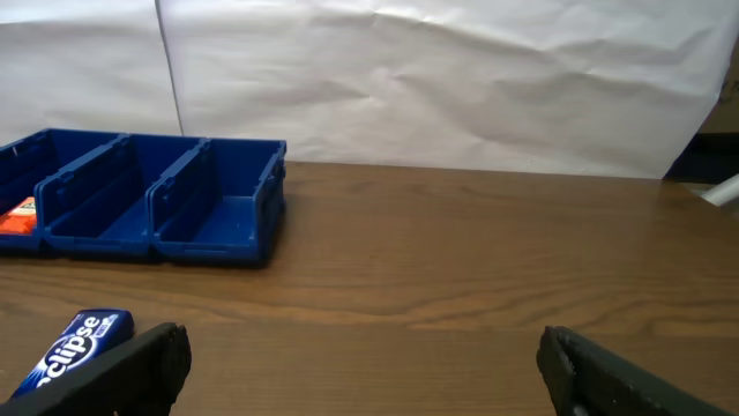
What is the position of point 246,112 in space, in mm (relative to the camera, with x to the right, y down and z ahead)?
(-178, -146, 556)

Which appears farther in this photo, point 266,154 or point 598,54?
point 598,54

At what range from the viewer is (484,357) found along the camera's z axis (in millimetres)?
298

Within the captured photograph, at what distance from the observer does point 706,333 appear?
1.099ft

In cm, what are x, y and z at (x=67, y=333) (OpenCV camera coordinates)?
(-21.2, 8.6, 26.5)

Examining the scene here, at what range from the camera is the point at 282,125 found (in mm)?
566

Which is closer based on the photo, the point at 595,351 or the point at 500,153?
the point at 595,351

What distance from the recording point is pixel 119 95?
1.794 feet

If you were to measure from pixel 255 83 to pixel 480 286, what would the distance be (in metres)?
0.41

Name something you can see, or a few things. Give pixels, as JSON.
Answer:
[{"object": "tray", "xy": [140, 236]}]

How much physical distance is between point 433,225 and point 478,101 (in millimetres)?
210

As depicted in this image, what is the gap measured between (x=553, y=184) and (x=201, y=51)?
21.69 inches

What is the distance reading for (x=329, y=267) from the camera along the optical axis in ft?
1.27

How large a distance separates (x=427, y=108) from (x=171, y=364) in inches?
20.35

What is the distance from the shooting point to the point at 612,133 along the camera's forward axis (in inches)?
22.41

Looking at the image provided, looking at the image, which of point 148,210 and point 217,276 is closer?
point 148,210

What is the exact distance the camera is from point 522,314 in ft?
1.12

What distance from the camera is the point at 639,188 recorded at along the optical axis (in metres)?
0.59
